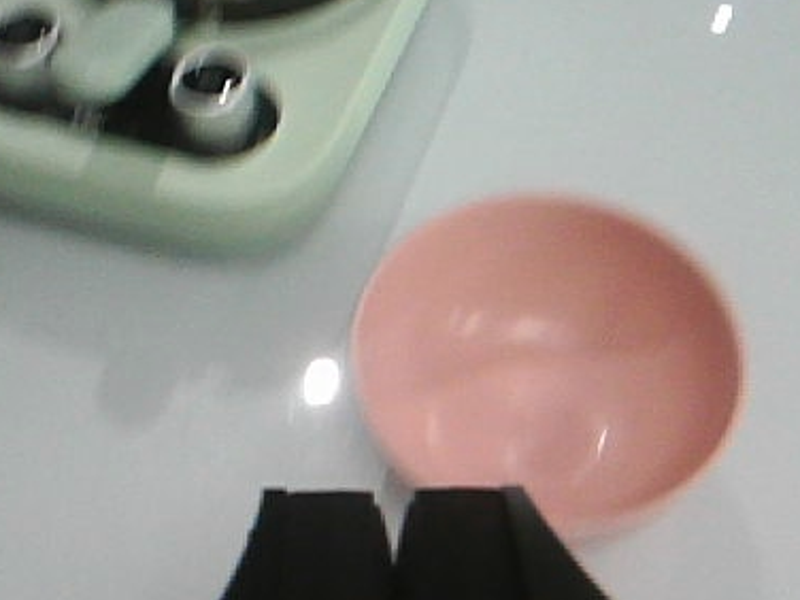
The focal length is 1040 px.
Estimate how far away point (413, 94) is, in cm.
53.2
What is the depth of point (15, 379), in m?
0.428
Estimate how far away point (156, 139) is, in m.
0.422
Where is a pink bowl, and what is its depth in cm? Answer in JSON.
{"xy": [543, 347], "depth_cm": 40.9}
